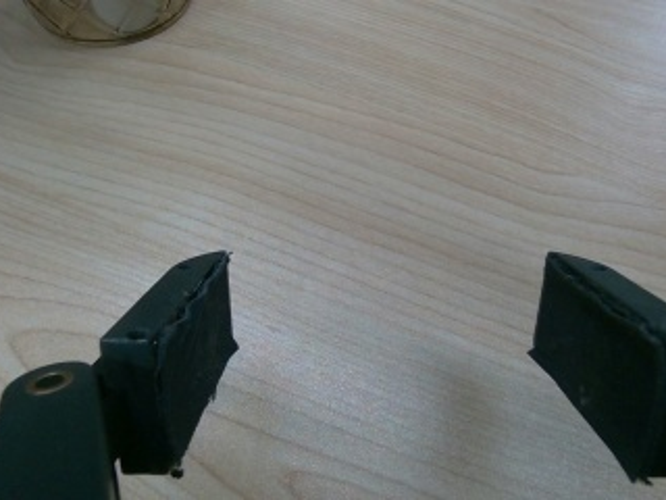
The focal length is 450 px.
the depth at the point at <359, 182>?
16.0cm.
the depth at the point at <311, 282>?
14.1cm.
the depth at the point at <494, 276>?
14.2cm.
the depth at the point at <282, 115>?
17.6cm.
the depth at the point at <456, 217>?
15.3cm.
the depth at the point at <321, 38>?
19.9cm.
